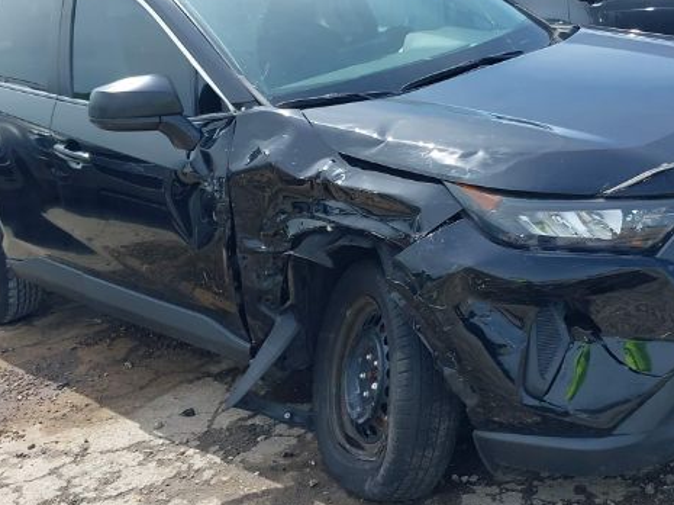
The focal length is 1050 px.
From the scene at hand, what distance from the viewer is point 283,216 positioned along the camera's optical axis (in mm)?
3326

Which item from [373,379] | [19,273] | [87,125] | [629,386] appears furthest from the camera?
[19,273]

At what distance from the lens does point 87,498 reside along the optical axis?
3.76 metres

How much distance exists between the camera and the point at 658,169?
276cm

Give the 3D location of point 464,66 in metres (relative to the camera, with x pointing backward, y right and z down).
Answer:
(-3.69, 0.45, -0.66)

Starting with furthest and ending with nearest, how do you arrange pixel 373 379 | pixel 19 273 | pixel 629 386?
pixel 19 273, pixel 373 379, pixel 629 386

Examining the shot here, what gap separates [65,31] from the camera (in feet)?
14.9

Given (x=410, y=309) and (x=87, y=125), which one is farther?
(x=87, y=125)

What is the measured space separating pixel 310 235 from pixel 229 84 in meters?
0.70

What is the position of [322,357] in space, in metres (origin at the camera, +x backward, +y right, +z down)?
(-3.41, -0.05, 0.34)

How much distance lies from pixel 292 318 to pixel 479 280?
86cm

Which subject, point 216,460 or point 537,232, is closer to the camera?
point 537,232

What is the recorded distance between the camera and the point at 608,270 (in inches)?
105

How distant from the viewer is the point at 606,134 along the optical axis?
289 centimetres

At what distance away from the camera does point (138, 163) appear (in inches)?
155

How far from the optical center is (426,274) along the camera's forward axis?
9.34 feet

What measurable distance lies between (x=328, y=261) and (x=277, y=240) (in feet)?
0.78

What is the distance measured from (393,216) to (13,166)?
248 centimetres

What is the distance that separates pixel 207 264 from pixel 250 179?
1.47 feet

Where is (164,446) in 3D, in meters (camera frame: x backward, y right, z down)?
(-4.03, -0.65, 0.72)

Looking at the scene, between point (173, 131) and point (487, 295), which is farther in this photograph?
point (173, 131)

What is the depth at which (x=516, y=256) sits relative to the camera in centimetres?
273

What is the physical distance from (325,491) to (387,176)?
1.11 metres
